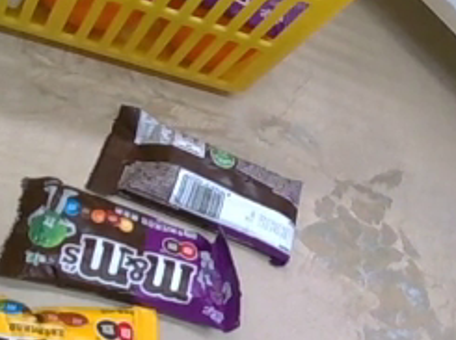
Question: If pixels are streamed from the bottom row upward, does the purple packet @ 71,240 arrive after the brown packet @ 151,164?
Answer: no

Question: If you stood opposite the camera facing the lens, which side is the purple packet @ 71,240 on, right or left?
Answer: right

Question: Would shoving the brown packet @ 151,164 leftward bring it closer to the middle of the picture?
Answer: no

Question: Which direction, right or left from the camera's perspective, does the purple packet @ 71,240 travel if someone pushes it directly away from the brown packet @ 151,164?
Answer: left

